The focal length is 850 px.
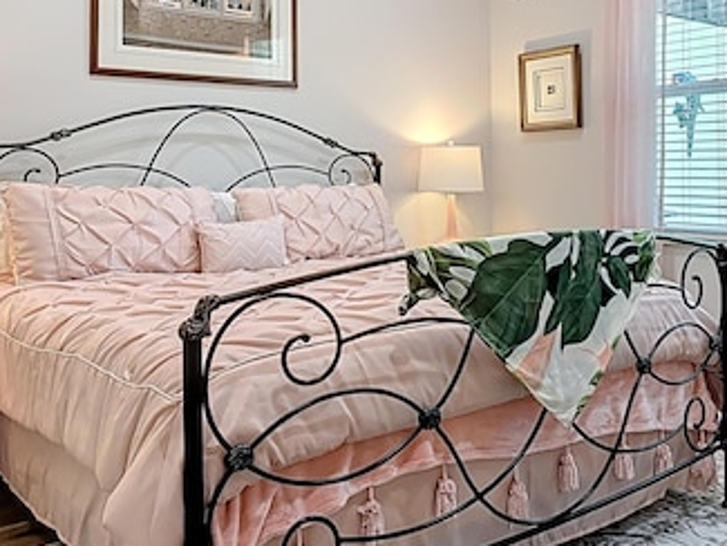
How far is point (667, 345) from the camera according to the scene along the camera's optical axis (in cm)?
267

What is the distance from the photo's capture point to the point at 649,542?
8.75 feet

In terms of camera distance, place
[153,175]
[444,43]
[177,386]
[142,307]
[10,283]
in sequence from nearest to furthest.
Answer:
1. [177,386]
2. [142,307]
3. [10,283]
4. [153,175]
5. [444,43]

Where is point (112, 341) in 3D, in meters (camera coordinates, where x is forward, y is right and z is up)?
(2.28, -0.63, -0.17)

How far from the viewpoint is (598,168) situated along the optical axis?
448cm

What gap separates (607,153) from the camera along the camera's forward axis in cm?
430

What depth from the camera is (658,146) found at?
411cm

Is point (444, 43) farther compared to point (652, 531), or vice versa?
point (444, 43)

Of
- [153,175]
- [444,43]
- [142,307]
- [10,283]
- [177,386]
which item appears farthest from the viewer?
[444,43]

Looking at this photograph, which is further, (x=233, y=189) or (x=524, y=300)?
(x=233, y=189)

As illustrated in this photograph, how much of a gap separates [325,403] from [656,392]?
1.28 metres

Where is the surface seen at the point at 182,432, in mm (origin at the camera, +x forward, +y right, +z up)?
(1828, -363, -318)

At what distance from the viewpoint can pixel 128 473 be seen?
1.92 meters

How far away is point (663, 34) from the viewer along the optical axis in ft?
13.1

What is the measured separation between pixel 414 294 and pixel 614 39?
106 inches

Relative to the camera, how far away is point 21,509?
3.24 metres

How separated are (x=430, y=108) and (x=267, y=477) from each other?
336cm

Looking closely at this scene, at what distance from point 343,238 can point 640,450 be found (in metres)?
1.77

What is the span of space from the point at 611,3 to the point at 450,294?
275cm

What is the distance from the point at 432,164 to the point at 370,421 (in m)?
2.83

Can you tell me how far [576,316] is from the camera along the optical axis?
7.41ft

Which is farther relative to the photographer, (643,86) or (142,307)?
(643,86)

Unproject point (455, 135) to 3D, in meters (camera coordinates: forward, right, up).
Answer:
(4.99, 0.55, 0.82)
